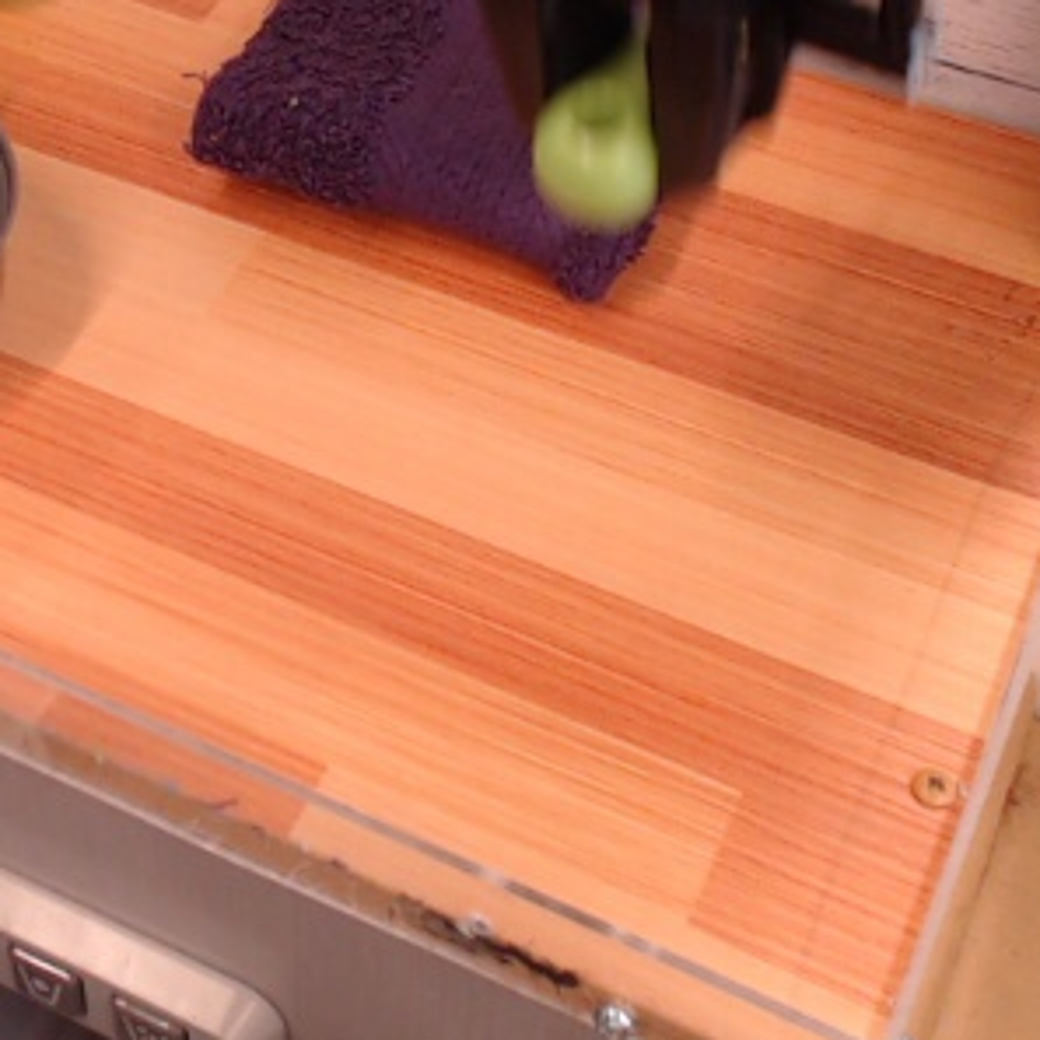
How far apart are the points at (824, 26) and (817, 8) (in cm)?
0.4
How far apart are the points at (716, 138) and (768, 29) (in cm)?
2.2
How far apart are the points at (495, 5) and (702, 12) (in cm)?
4.4
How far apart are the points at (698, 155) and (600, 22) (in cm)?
3.7
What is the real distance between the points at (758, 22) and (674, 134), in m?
0.03
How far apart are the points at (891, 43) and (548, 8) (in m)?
0.06
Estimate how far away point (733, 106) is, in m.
0.35
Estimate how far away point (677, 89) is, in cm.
35.7
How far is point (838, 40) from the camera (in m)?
0.34
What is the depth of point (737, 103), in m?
0.35
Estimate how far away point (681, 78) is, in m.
0.35
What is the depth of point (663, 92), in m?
0.36
